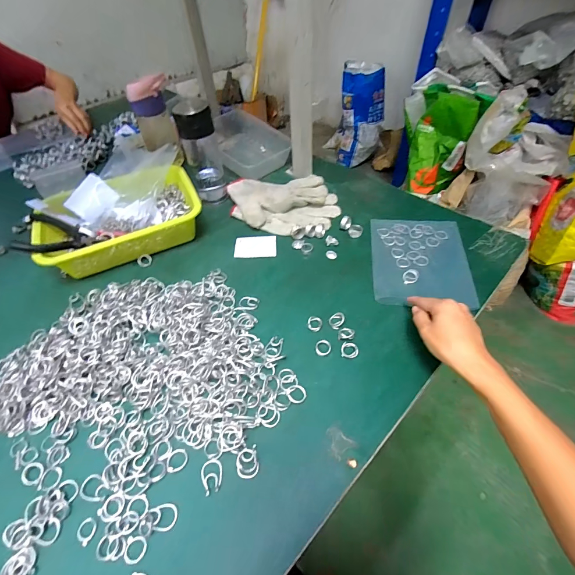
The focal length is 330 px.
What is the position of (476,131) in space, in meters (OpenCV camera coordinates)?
(0.692, -0.570, 1.199)

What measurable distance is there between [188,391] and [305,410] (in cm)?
14.4

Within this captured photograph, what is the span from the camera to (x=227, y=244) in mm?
595

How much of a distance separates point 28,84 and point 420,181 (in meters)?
1.439

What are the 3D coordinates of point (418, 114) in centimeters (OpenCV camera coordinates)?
(55.1, -73.0, 138.1)

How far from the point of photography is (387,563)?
0.844m

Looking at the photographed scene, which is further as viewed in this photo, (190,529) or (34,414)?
(34,414)

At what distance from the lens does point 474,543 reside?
34.05 inches

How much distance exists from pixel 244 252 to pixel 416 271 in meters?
0.288

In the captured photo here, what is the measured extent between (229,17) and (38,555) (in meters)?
2.542

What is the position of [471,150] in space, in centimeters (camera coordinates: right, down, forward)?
(69.2, -51.6, 123.4)

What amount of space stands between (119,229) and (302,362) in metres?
0.395

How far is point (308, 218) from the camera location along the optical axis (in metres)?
0.621

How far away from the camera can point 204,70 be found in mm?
772

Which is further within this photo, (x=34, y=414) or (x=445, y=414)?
(x=445, y=414)

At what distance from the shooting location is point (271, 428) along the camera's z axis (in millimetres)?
383

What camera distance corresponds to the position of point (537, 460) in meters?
0.297

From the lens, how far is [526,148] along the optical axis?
4.071ft

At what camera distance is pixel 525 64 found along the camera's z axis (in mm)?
1239

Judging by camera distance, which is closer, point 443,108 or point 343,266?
point 343,266

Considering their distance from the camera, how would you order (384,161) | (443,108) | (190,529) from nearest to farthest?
1. (190,529)
2. (443,108)
3. (384,161)

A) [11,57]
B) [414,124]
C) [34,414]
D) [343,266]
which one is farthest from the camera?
[414,124]

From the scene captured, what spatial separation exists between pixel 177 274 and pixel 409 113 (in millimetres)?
1333
